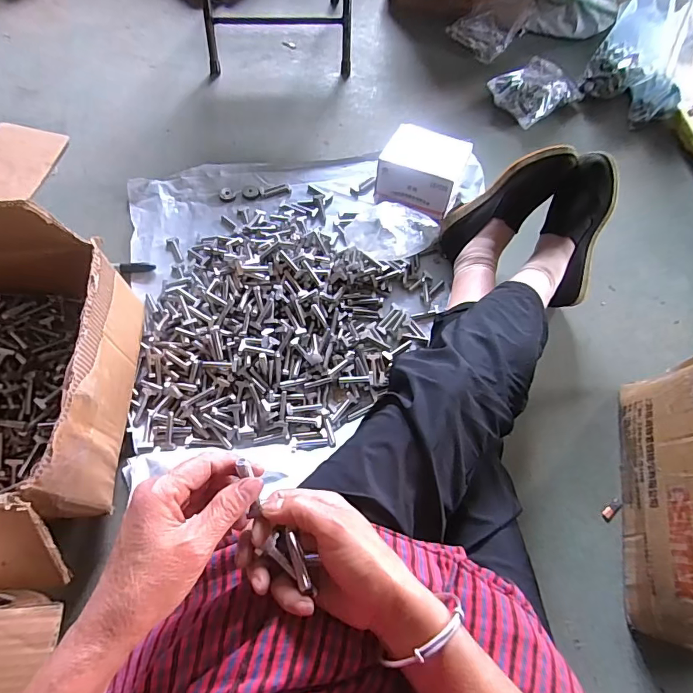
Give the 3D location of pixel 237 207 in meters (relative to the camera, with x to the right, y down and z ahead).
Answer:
(-0.212, -0.270, 0.862)

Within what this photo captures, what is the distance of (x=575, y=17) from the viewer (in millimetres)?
1134

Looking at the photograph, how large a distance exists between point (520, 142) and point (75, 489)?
3.428 ft

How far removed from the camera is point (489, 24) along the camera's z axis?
1.13m

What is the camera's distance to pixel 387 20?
1174 mm

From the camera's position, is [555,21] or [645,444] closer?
[645,444]

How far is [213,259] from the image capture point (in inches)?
30.90

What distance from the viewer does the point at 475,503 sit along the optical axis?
0.45m

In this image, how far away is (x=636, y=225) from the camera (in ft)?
2.95

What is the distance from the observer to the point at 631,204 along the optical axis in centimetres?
91.7

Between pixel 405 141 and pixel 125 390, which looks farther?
pixel 405 141

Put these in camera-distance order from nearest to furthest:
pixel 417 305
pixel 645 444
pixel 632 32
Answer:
pixel 645 444 < pixel 417 305 < pixel 632 32

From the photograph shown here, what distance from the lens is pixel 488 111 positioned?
102.9 cm

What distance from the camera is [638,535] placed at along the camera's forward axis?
0.60 meters

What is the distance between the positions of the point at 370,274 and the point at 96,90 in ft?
2.58

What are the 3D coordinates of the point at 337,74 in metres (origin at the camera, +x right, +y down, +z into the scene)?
(-0.022, -0.651, 1.059)

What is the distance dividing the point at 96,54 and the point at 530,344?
1.18 m

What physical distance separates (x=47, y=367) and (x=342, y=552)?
0.53m

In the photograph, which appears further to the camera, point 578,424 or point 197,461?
point 578,424

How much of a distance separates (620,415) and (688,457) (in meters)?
0.16

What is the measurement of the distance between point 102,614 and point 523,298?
585 millimetres

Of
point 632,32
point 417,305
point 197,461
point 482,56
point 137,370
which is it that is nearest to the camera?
point 197,461

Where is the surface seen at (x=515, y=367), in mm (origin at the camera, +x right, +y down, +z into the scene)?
(203, 26, 531)
